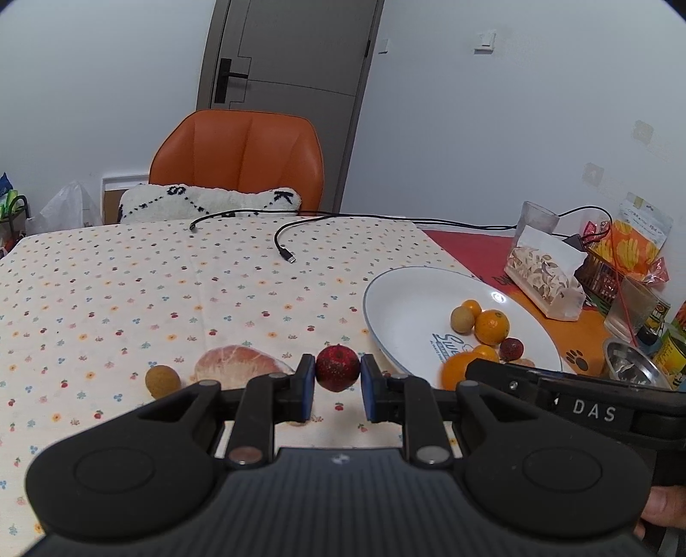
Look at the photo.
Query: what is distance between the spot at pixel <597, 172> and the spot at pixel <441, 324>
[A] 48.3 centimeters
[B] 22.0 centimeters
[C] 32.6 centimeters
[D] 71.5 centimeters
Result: D
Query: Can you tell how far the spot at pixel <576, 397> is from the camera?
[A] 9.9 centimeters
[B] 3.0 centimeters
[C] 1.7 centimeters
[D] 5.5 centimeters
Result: A
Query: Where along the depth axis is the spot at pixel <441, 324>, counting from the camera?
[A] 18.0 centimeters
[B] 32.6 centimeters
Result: B
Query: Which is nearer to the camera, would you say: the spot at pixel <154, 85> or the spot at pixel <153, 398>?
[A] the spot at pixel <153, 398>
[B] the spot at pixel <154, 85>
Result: A
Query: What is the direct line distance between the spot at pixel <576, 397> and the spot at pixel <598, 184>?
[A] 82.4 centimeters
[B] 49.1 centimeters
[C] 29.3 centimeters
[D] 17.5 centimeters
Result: A
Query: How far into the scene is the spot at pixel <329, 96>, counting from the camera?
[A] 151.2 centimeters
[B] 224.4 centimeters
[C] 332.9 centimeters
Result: A
